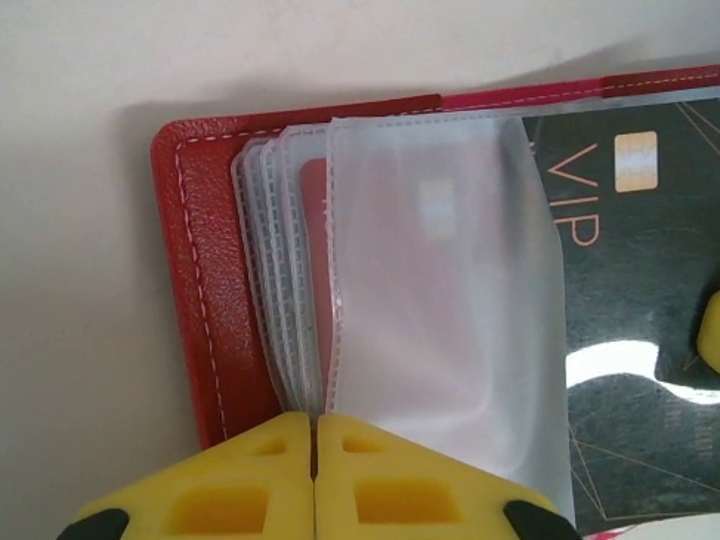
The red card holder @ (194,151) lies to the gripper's left.
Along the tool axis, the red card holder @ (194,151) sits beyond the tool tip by 0.7 inches.
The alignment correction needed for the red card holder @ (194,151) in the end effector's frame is 0.7 inches left and 1.7 inches up.
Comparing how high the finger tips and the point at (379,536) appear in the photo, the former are higher.
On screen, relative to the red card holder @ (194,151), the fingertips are lower.
